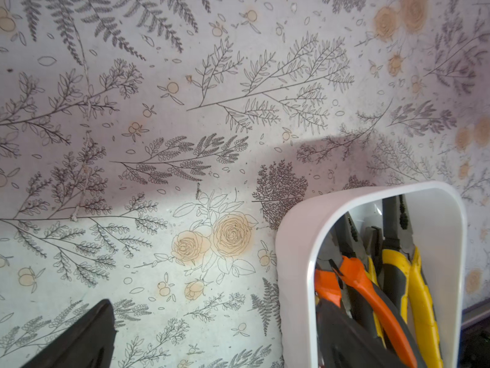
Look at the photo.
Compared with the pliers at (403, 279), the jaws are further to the left in the image.
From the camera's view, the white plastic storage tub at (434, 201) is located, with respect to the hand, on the right.
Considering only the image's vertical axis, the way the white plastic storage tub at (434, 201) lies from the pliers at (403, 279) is up.
